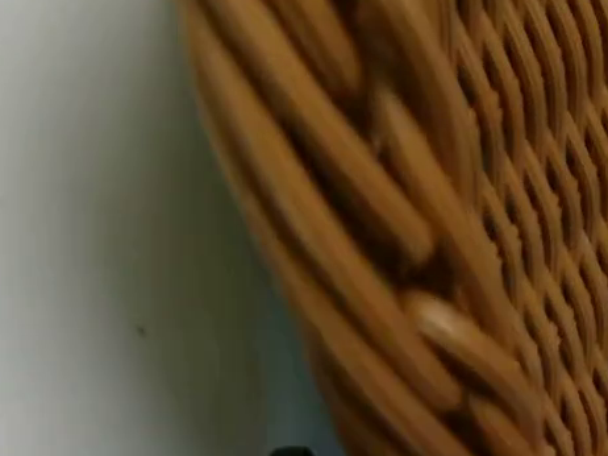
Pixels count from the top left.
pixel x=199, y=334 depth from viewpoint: 13 centimetres.
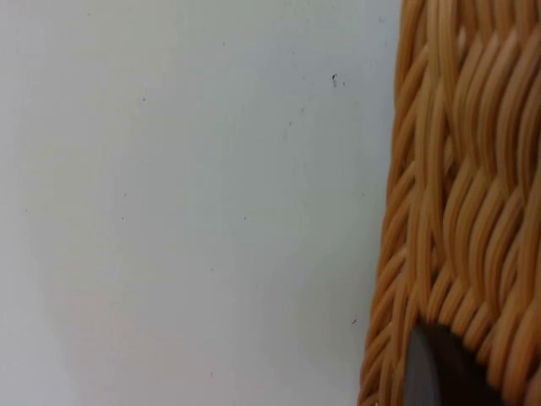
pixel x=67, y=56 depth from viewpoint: 18 centimetres.
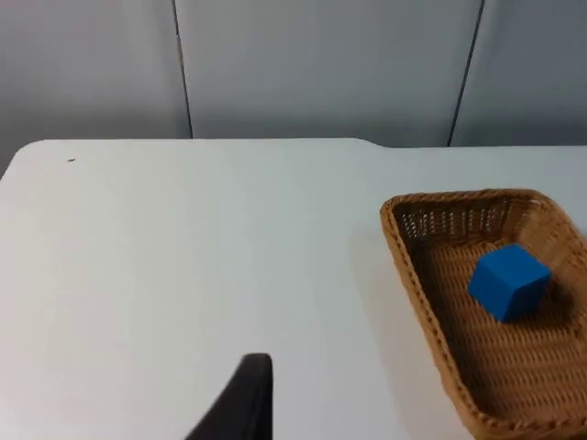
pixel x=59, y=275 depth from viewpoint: 62 centimetres.
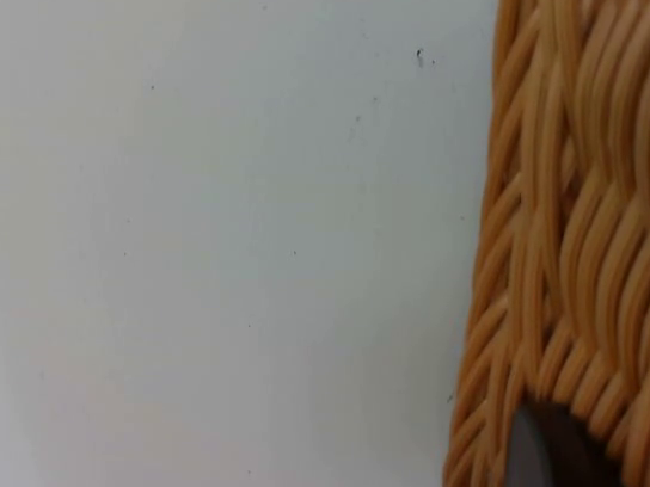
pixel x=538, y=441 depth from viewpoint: 10 centimetres.
